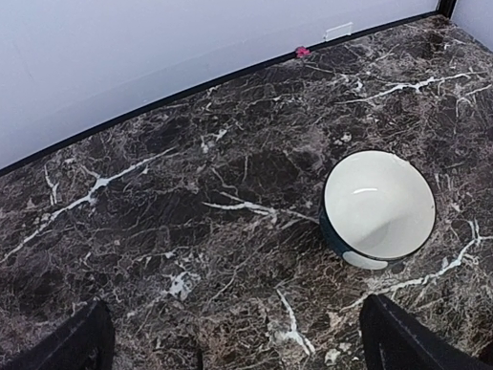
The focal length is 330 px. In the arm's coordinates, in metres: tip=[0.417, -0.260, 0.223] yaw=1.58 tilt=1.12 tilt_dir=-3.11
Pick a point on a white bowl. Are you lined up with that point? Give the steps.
White bowl: at (379, 210)
Spot straight below the gripper: (247, 357)
Gap right in the picture ≈ 0.142 m
Gap up in the picture ≈ 0.133 m
Picture right, in the arm's axes = (cos(yaw), sin(yaw)) = (cos(1.58), sin(1.58)) = (-0.009, 1.000)
Picture up, in the arm's axes = (-sin(yaw), cos(yaw)) = (-1.000, -0.009)
Move = gap right × picture right + gap up × picture up = 0.142 × (-0.009, 1.000) + 0.133 × (-1.000, -0.009) = (-0.134, 0.141) m
Target = tip + move = (0.417, -0.260) + (-0.134, 0.141) = (0.283, -0.119) m
Distance to move = √((-0.134)² + 0.141²) = 0.195 m
Lined up (within 0.02 m)? 0.195 ≥ 0.02, so no
